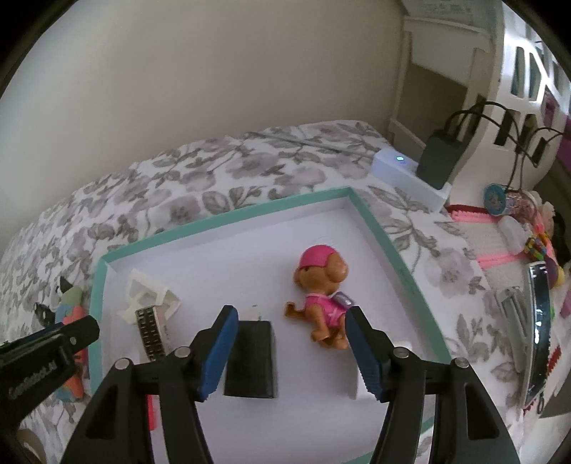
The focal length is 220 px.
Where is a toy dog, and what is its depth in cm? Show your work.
Location: (321, 286)
Edges: (315, 342), (322, 244)
Apparent size = sqrt((322 - 315)**2 + (342 - 244)**2) = 98 px
Real size ~ 7.2 cm
Depth = focal length * real size / apparent size = 220 * 7.2 / 98 = 16.2 cm
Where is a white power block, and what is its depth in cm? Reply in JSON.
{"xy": [410, 175], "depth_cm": 23.9}
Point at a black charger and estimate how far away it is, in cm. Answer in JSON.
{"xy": [252, 361], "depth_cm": 11.8}
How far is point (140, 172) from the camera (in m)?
0.313
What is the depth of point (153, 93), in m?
0.273
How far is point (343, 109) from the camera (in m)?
0.392
